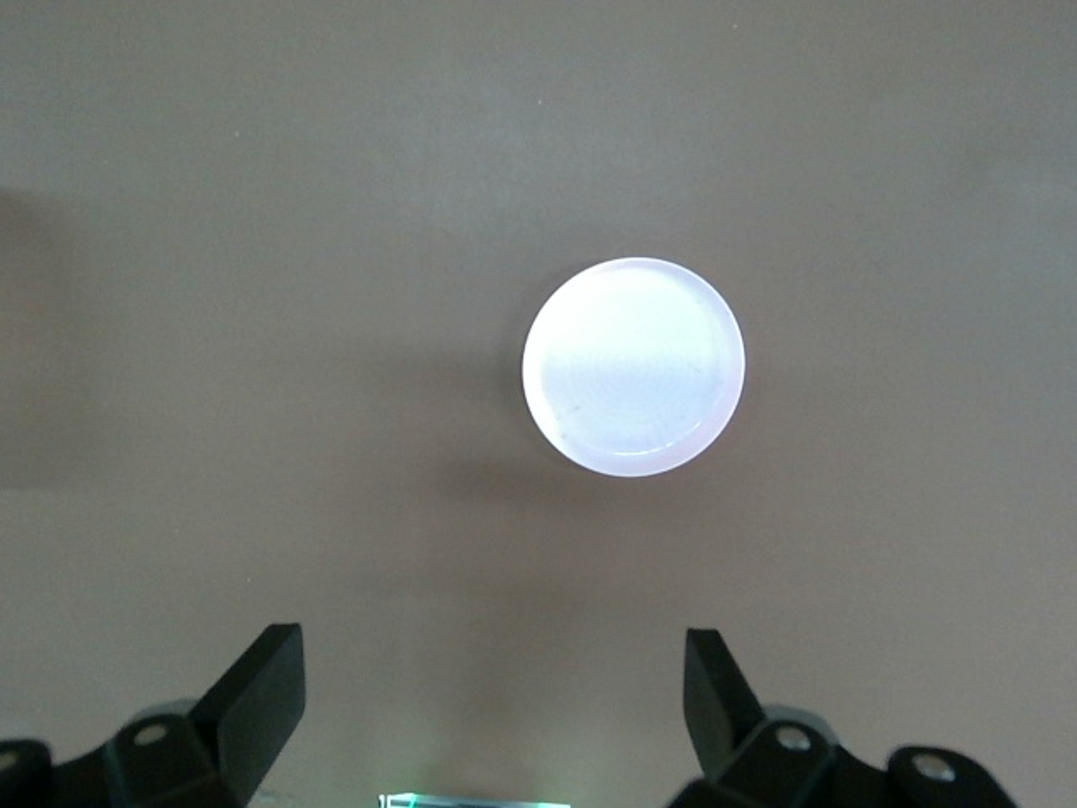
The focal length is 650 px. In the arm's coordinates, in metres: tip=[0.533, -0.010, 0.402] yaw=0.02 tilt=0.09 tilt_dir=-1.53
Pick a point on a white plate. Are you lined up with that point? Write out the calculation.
White plate: at (633, 352)
Spot straight below the gripper: (523, 381)
Gap right in the image ≈ 0.093 m
Gap up in the image ≈ 0.022 m
Image right, in the arm's axes = (cos(yaw), sin(yaw)) = (cos(0.02), sin(0.02)) = (1.000, 0.020)
Image up, in the arm's axes = (-sin(yaw), cos(yaw)) = (-0.020, 1.000)
Move = gap right × image right + gap up × image up = 0.093 × (1.000, 0.020) + 0.022 × (-0.020, 1.000) = (0.093, 0.024) m
New position = tip + move = (0.533, -0.010) + (0.093, 0.024) = (0.626, 0.014) m
Length of the move = √(0.093² + 0.024²) = 0.096 m
Lined up (within 0.02 m)? 0.096 ≥ 0.02, so no
